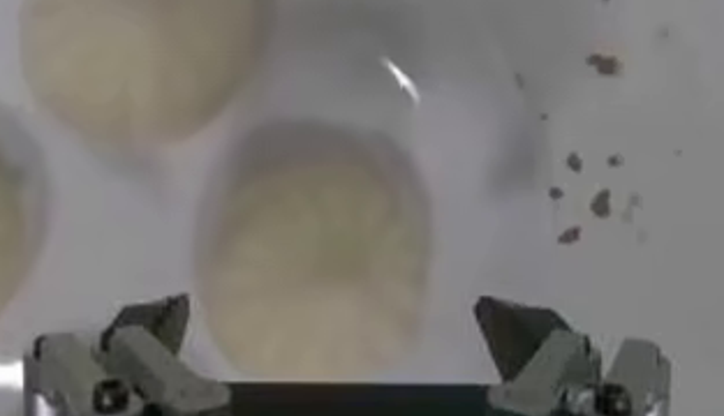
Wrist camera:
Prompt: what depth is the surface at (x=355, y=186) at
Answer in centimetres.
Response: 28.6 centimetres

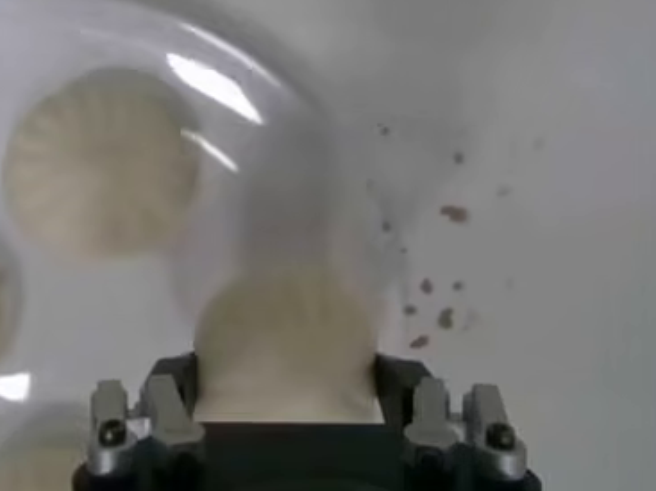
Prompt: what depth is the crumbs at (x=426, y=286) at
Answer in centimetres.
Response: 33.5 centimetres

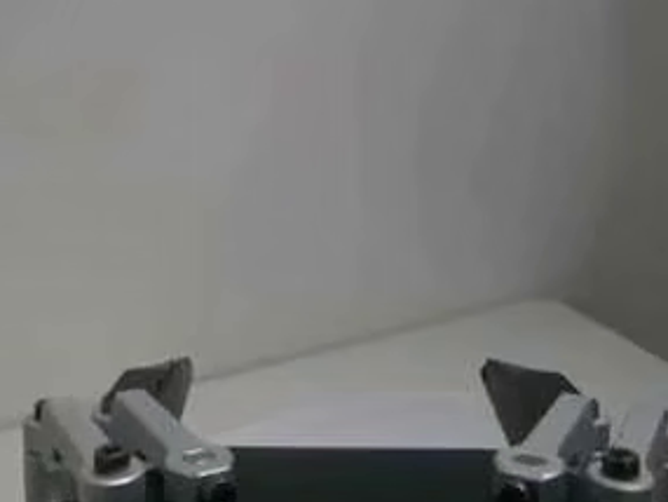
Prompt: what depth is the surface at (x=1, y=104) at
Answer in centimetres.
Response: 61.4 centimetres

